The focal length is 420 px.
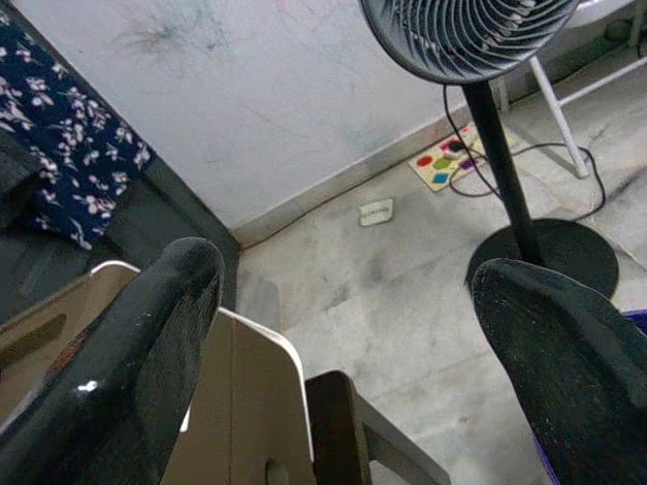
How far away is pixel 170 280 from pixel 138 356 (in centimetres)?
1.8

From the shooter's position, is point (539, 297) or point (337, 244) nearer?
point (539, 297)

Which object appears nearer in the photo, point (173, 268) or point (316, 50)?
point (173, 268)

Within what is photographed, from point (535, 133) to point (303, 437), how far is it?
1.114 m

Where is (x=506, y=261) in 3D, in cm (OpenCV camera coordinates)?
(4.2, 0.4, 9.5)

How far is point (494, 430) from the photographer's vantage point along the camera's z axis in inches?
30.48

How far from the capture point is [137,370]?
0.195 feet

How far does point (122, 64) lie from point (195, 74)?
197 mm

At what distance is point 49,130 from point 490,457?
3.612ft

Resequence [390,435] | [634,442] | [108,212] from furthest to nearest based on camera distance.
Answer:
[108,212] > [390,435] > [634,442]

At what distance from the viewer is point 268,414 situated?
0.334 meters

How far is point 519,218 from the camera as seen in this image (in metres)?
0.790

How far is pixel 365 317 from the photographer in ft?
3.508

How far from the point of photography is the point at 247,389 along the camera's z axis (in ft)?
1.096

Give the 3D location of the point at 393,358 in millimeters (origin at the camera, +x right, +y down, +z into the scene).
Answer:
(161, 268, 960)

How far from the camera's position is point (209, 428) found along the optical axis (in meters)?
0.285

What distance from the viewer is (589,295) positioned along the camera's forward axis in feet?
0.238

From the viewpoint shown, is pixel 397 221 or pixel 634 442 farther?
pixel 397 221

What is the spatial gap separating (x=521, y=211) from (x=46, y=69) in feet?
3.399

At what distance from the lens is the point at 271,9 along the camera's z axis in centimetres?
110.6

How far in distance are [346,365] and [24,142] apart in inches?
32.66

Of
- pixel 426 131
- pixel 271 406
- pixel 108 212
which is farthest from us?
pixel 426 131

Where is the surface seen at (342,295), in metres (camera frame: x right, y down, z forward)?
(0.050, 0.148, 1.154)
